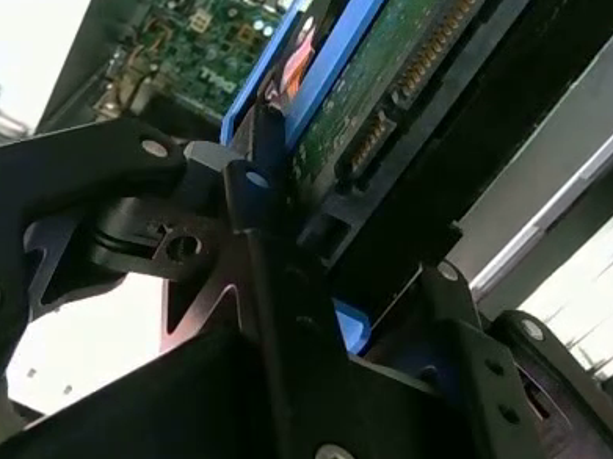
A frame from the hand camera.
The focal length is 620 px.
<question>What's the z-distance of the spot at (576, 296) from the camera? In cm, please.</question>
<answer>approx. 54.6 centimetres</answer>
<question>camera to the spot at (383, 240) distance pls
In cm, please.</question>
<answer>approx. 12.6 centimetres</answer>
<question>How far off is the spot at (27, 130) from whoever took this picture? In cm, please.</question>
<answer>approx. 29.8 centimetres</answer>
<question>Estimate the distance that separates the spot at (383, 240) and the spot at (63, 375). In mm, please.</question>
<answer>approx. 570 millimetres</answer>
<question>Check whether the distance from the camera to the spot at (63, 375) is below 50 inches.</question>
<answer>yes</answer>
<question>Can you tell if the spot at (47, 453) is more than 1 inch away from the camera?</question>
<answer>yes</answer>
